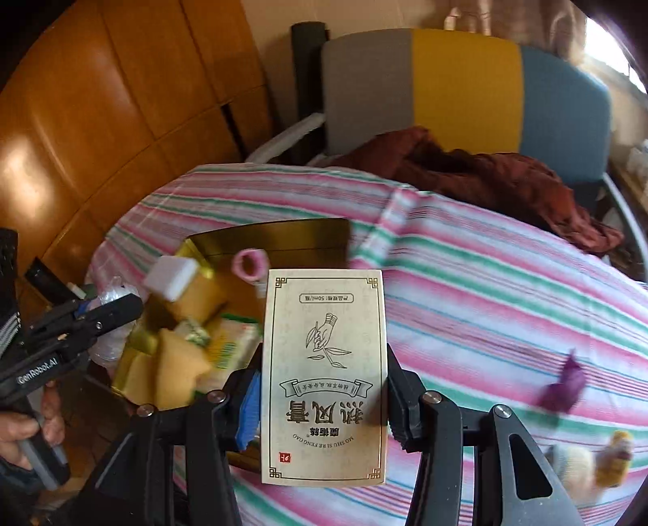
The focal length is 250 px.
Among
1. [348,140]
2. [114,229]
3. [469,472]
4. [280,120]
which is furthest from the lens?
[280,120]

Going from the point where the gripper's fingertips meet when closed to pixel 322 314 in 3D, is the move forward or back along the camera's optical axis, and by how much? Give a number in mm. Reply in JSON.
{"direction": "back", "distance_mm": 24}

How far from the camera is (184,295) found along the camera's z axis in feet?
0.89

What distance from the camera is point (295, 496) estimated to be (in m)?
0.16

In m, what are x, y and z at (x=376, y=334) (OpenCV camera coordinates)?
(0.023, 0.021, 0.102)

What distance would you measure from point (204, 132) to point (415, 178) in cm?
99.7

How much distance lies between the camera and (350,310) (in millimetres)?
105

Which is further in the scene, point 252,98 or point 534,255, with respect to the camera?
point 252,98

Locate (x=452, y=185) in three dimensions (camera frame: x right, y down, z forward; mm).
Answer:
(248, -187, 403)

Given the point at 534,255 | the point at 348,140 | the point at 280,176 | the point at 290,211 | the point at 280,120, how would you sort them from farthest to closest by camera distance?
the point at 280,120, the point at 348,140, the point at 280,176, the point at 290,211, the point at 534,255

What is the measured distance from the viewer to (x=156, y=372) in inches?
7.89

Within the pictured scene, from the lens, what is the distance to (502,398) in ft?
0.59

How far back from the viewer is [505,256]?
0.903 ft

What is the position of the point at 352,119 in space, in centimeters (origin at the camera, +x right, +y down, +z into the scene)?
(11.5, -63.6, 81.5)

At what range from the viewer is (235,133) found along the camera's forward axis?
105.6cm

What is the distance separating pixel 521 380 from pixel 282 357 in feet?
0.82

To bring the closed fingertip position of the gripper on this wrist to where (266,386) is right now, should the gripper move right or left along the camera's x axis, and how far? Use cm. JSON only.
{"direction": "left", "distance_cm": 2.4}

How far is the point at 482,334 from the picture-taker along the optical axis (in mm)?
225

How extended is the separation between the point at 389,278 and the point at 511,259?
184 mm

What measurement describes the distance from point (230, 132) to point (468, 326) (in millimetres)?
1296

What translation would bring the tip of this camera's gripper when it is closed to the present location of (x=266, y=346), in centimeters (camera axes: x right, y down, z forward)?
(-2.4, -1.0, -2.9)

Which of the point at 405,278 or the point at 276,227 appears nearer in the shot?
the point at 405,278

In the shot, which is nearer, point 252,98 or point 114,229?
point 114,229

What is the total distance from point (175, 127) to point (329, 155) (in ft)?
2.29

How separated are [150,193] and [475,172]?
1029 millimetres

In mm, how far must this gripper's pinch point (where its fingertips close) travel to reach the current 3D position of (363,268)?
197

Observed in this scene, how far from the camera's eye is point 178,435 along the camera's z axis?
6.0 cm
